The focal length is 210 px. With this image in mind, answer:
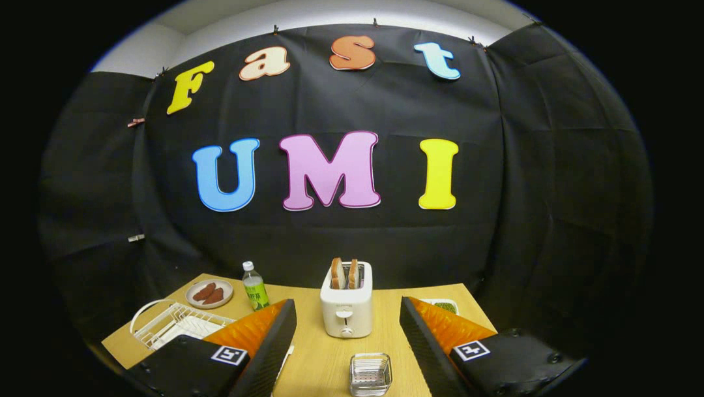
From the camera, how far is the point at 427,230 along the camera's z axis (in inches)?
31.61

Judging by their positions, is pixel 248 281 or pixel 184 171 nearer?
pixel 248 281

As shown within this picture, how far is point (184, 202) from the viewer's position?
75.8 centimetres

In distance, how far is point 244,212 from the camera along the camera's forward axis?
2.521ft

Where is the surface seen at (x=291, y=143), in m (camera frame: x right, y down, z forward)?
(-0.219, -0.236, 0.742)

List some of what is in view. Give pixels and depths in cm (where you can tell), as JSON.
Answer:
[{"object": "wire basket", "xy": [369, 375]}, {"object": "toaster", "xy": [347, 306], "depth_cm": 41.9}, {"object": "table", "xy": [395, 378]}, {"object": "dish rack", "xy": [176, 322]}]

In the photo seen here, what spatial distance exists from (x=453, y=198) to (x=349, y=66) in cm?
74.6

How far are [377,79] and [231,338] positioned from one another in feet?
3.011

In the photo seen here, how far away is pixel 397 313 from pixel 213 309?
624mm

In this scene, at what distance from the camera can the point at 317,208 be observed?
0.776 meters

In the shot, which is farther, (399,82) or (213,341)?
(399,82)

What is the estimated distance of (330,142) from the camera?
747 millimetres

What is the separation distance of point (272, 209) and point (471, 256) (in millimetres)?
888

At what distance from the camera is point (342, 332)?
0.421 meters

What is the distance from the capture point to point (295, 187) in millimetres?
762

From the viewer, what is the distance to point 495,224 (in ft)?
2.675

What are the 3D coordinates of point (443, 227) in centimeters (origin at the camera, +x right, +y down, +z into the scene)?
(37.2, 12.9, 80.4)

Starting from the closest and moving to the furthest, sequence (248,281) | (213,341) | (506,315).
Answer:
(213,341) < (248,281) < (506,315)
